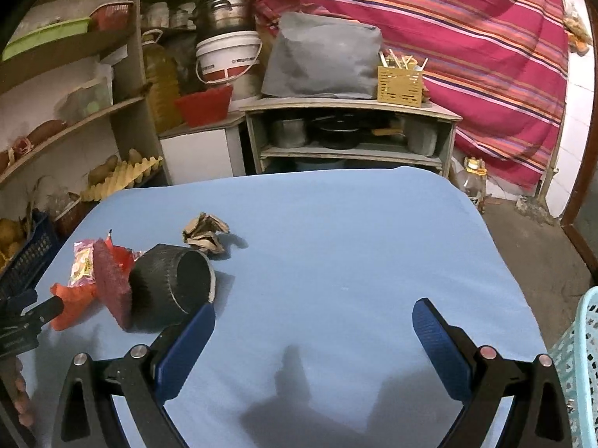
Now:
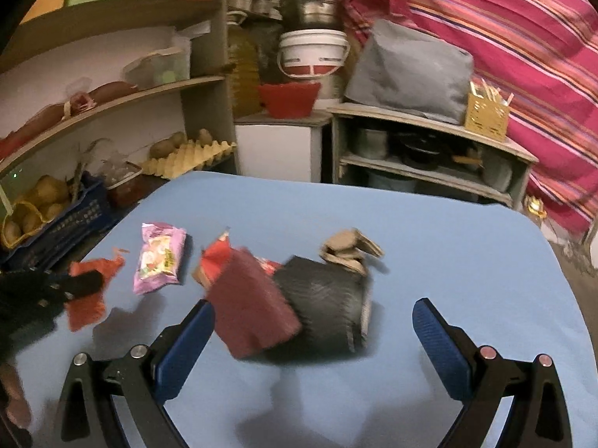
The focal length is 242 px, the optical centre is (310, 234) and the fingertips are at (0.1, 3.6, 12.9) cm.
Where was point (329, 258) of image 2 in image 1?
[188, 242]
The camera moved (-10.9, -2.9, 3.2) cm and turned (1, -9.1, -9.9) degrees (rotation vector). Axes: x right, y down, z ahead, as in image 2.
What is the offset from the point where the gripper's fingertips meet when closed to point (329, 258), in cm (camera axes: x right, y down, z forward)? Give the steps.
Same point in image 1: (188, 242)
Lens distortion: too large to triangulate
Depth ≈ 21.9 cm
Right of the camera = (x - centre x) * depth / focal length = (329 - 310) * 21.9 / 242 = 1.7 cm
Down from the camera = (y - centre y) * depth / focal length = (258 - 234) * 21.9 / 242 = 2.2 cm
Offset = (right, down, depth) - fingertips = (1.7, 2.2, 21.9) - (0.1, 3.6, 12.9) = (1.6, -1.4, 9.0) cm
Would closing now pinch that exact spot? no
